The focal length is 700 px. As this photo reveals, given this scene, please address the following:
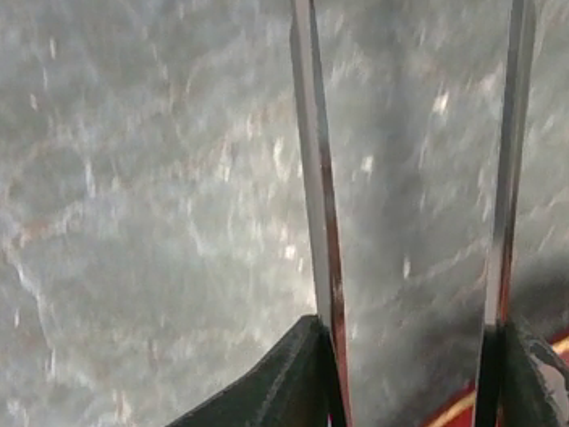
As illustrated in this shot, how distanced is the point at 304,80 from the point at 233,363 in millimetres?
87

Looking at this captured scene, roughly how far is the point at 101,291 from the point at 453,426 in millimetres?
112

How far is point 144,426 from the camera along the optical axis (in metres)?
0.227

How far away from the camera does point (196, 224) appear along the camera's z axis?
0.209 meters

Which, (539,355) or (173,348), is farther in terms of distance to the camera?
(173,348)

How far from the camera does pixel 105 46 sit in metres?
0.202

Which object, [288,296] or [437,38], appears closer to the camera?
[437,38]

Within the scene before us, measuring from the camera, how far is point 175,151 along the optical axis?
20.5 centimetres

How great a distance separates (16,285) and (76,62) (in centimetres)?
6.9

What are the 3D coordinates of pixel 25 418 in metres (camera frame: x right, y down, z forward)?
(-0.079, 0.064, 0.234)

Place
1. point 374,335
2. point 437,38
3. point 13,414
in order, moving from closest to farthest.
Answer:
point 437,38
point 374,335
point 13,414

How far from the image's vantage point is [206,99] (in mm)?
200

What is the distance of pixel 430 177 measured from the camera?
192 mm

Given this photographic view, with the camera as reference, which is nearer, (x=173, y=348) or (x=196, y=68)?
(x=196, y=68)

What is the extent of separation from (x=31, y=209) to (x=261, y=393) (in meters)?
0.136

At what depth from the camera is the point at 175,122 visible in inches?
7.99

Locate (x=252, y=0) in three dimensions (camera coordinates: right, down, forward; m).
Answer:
(-0.007, -0.056, 0.191)

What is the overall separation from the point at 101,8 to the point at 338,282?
0.098m

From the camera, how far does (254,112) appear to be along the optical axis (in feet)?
0.650

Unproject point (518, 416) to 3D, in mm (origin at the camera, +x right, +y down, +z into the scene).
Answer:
(35, 31, 100)

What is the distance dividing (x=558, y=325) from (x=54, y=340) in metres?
0.152

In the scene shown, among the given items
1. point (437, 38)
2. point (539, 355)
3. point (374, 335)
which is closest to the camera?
point (539, 355)

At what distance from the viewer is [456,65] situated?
0.184 m
